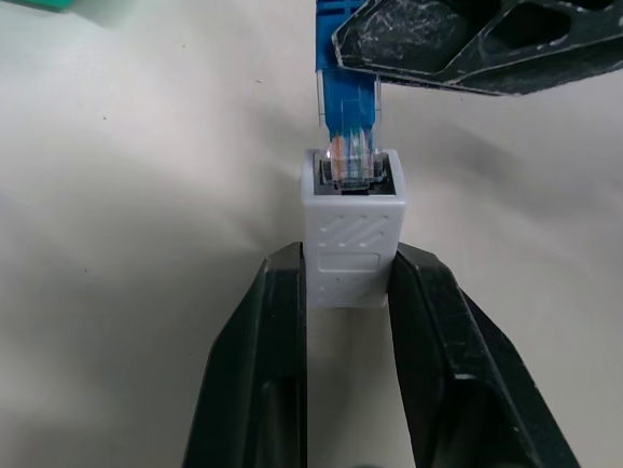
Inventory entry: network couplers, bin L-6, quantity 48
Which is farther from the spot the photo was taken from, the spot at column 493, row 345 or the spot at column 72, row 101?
spot at column 72, row 101
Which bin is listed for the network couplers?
Bin L-6
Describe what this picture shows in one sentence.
Black gripper fingers hold a white coupler over a pale surface while a blue cable's clear plug, next to another black gripper part, is lined up with its opening.
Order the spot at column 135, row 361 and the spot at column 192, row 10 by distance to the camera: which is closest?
spot at column 135, row 361
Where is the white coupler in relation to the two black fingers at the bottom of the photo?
The white coupler is between the tips of the two black fingers.
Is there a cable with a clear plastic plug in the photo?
Yes, there is.
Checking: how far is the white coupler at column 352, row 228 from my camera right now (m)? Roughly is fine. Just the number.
0.08
